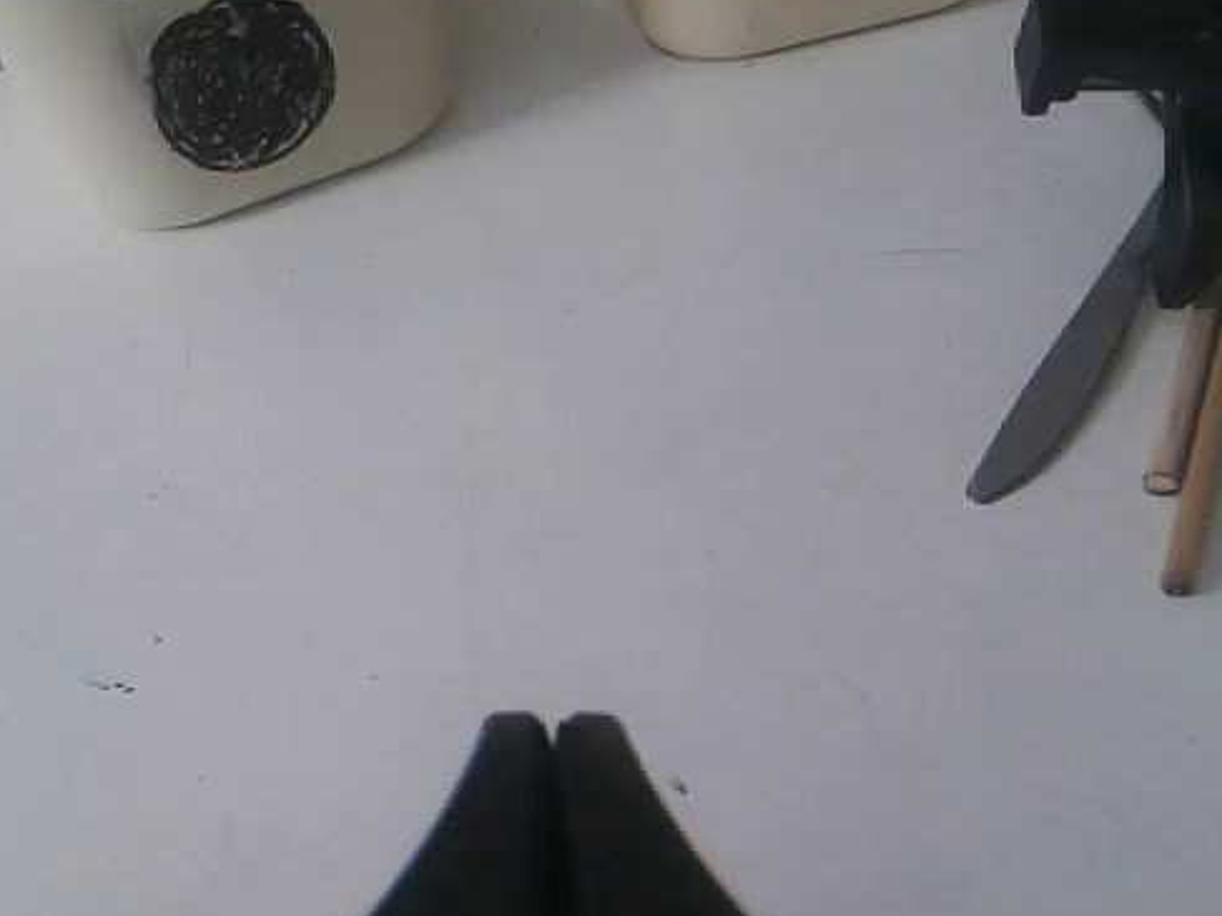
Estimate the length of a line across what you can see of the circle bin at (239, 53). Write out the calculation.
Real span ≈ 15.8 cm
Opposite edges: (16, 77), (447, 77)
Span in the image = 447 − 16 = 431 px
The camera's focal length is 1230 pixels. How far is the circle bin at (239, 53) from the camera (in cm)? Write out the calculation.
Depth = focal length × real span / span in the image = 1230 × 15.8 / 431 = 45.1 cm
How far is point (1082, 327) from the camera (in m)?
0.348
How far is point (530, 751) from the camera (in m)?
0.107
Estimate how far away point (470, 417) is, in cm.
37.2
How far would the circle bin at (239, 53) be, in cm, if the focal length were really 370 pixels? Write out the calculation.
Depth = focal length × real span / span in the image = 370 × 15.8 / 431 = 13.6 cm
